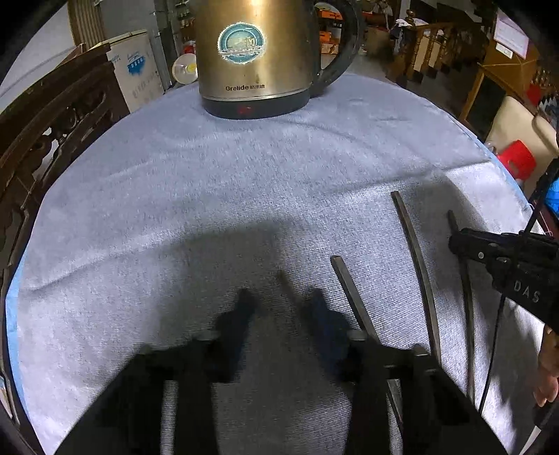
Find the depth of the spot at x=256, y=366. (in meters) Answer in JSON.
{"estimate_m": 0.109}
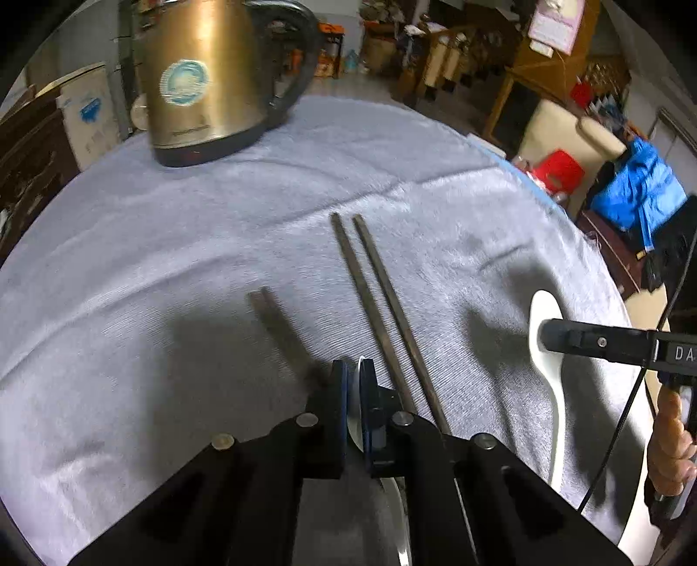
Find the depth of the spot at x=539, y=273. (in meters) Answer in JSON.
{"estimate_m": 0.211}
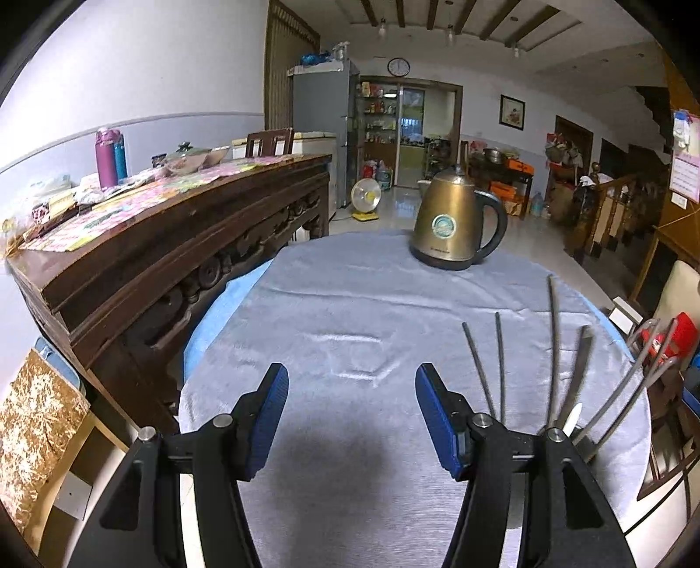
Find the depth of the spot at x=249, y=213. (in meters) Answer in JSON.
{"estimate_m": 0.508}
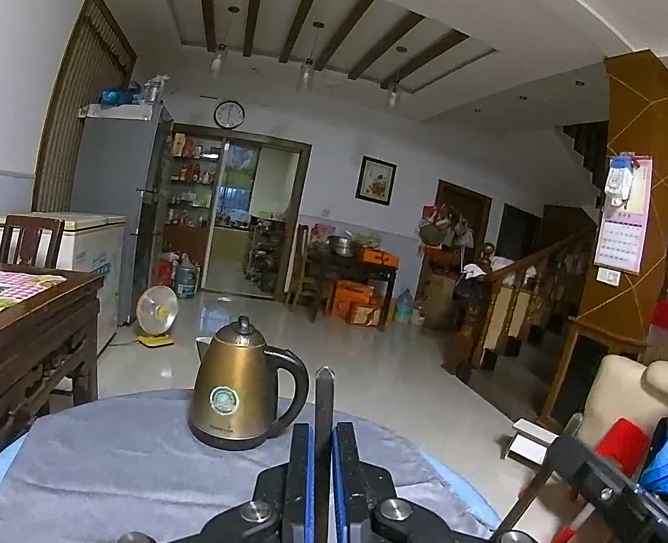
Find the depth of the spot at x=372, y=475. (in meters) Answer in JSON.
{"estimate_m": 0.087}
